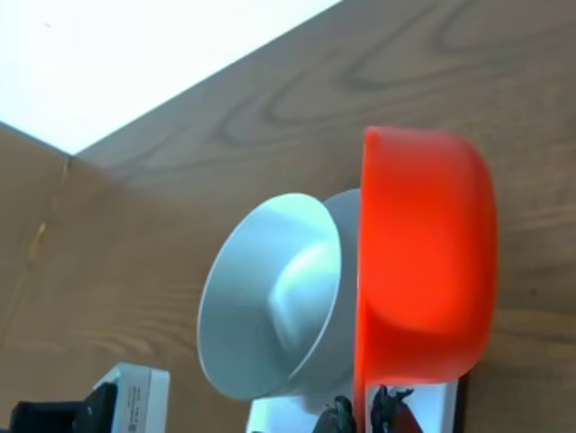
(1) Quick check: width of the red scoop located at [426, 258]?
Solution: roughly 2.4 cm
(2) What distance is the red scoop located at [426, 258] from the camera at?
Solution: roughly 9.0 cm
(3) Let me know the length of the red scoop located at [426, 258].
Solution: roughly 4.7 cm
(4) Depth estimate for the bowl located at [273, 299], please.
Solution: roughly 35.9 cm
